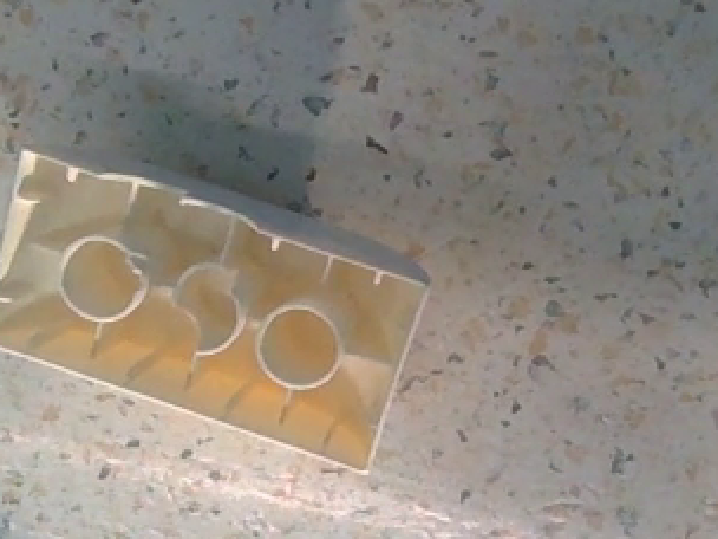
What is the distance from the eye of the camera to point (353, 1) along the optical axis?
152 millimetres

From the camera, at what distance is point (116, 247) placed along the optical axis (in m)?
0.14

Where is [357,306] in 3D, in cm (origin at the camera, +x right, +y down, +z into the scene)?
(0.0, 0.5, 13.8)

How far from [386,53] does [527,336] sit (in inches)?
2.10

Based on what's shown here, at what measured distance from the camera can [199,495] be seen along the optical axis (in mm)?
173

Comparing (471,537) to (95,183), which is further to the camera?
(471,537)

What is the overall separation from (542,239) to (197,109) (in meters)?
0.06

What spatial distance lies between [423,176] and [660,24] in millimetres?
45

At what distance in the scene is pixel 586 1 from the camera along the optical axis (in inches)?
5.75

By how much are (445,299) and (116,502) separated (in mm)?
73

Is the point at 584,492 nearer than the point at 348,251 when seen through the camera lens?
No

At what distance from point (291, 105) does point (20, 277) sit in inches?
1.99

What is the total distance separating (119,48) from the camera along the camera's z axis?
160 millimetres

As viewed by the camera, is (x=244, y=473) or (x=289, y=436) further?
(x=244, y=473)

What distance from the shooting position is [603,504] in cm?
16.0

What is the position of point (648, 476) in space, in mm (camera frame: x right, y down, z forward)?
(51, 36, 158)

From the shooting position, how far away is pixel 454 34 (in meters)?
0.15

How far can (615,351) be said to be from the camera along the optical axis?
0.509 ft

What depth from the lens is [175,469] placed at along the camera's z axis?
0.566 ft

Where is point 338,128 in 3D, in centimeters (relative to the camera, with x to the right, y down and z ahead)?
(-0.3, -2.3, 15.6)
